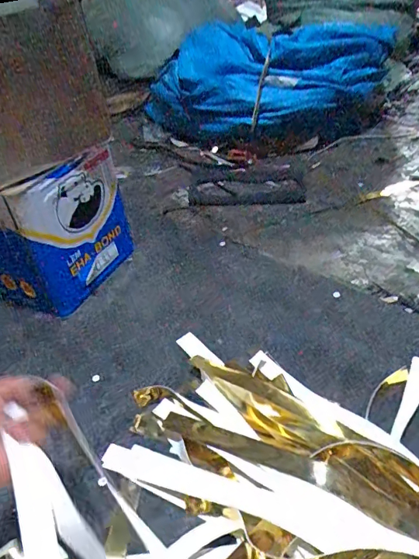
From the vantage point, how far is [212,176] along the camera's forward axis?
46.03 inches

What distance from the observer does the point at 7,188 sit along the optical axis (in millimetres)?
663

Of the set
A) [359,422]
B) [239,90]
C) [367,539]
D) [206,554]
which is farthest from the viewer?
[239,90]

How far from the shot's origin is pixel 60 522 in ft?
1.37

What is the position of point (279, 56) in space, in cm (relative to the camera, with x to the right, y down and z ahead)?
(16.8, -53.3, 106.8)

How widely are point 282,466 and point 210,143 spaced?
1078 mm

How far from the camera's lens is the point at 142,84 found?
1.32m

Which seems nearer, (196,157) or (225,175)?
(225,175)

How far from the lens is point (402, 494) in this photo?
0.51 m

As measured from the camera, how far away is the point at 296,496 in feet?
1.63

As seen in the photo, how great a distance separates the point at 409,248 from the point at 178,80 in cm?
78.8

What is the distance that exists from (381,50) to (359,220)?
0.47m

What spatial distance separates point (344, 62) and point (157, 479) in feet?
3.37

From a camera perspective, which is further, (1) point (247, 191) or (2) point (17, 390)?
(1) point (247, 191)

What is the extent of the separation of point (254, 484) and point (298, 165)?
2.908 ft

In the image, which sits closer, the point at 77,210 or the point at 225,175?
the point at 77,210

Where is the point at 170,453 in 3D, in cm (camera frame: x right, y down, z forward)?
(-5.4, 23.8, 61.2)

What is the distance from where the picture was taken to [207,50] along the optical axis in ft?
3.98

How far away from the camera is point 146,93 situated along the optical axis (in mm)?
1361

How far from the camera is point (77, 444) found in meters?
0.51

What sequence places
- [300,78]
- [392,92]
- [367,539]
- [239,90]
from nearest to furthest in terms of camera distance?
1. [367,539]
2. [300,78]
3. [239,90]
4. [392,92]

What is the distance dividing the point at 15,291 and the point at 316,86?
2.779ft

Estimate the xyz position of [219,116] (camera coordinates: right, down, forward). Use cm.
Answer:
(3.1, -48.3, 132.8)
